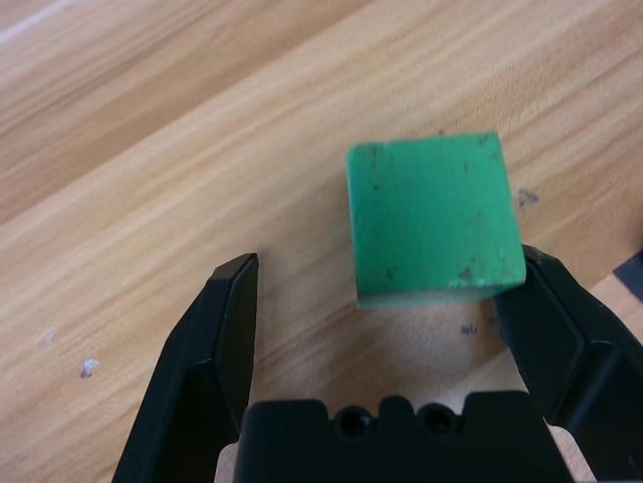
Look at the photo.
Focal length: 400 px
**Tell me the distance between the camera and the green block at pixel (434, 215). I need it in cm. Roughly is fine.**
10

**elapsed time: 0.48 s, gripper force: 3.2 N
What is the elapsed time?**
0.48 s

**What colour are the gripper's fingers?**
Black

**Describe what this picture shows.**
A black gripper is open over a wood-grain surface, with a scuffed green block between its fingers, close to the right one.

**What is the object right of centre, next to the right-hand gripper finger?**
A green block

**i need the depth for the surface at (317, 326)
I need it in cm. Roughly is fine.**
13

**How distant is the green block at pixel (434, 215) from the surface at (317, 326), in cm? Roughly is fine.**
6

